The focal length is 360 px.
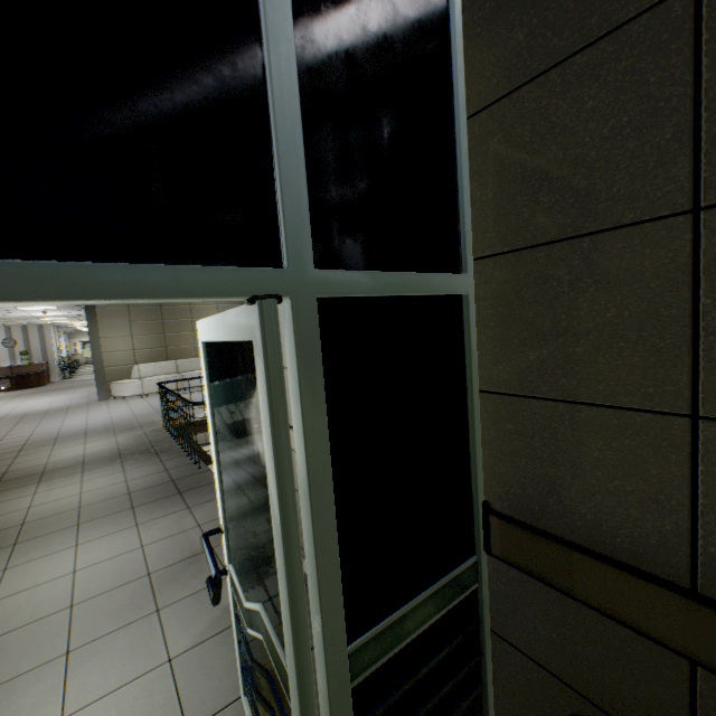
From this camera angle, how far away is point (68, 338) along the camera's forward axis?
34906 mm

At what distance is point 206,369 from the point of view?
1.65 metres

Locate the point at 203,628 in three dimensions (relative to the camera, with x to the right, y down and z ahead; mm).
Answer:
(-1020, 1779, 2357)

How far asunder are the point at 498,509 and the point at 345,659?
28.2 inches

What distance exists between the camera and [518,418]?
1.24 meters

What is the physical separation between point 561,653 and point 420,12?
2.18 m

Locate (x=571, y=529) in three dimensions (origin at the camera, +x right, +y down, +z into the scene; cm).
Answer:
(68, 55, 114)

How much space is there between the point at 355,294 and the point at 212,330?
66 centimetres

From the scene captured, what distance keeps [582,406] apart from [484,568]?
783mm

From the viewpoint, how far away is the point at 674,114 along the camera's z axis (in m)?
0.84

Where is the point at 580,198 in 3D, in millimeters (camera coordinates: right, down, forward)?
(627, -450, 1011)

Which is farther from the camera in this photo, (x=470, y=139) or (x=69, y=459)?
(x=69, y=459)

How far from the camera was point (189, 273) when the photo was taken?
0.75 metres

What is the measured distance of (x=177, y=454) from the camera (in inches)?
233

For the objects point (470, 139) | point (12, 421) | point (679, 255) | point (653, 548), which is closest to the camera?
point (679, 255)

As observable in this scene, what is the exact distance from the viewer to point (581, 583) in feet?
3.55

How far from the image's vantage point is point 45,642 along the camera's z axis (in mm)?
2340

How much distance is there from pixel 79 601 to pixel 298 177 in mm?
3497

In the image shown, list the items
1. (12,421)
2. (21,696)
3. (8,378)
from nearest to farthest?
(21,696) → (12,421) → (8,378)

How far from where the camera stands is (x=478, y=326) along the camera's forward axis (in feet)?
4.35

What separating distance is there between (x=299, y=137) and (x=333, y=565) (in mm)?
1123

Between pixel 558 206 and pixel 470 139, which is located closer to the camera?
pixel 558 206

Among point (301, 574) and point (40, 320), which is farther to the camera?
point (40, 320)
